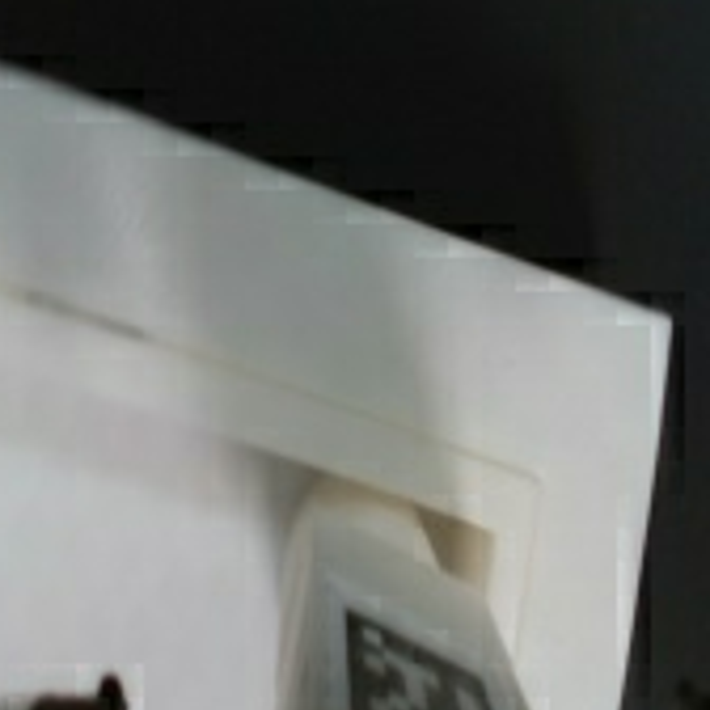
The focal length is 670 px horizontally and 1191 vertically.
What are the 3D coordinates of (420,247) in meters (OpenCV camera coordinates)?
(0.011, -0.010, 0.115)

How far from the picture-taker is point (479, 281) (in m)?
0.115

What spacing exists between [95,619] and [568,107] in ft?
0.379

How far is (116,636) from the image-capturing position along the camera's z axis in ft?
0.458

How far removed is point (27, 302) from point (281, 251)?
0.043 metres

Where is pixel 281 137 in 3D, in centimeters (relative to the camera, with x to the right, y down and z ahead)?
(-1.5, -2.5, 13.7)

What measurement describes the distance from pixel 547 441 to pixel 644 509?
19mm

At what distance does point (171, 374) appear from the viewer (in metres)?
0.115

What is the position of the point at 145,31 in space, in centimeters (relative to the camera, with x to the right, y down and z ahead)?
(-4.2, -3.6, 13.5)

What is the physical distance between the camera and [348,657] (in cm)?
7.5

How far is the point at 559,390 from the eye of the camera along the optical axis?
0.382 ft

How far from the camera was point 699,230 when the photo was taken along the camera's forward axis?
0.467 feet

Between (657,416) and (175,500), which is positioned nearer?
(657,416)

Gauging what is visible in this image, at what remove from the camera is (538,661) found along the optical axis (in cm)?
12.0

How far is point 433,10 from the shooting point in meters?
0.138

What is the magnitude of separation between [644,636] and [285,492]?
0.081m

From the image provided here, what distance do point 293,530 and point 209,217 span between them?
0.044 metres

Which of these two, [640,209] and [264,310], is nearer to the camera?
[264,310]

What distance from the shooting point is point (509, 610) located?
4.69 inches

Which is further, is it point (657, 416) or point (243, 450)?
point (243, 450)

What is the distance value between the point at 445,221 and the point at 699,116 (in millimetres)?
54
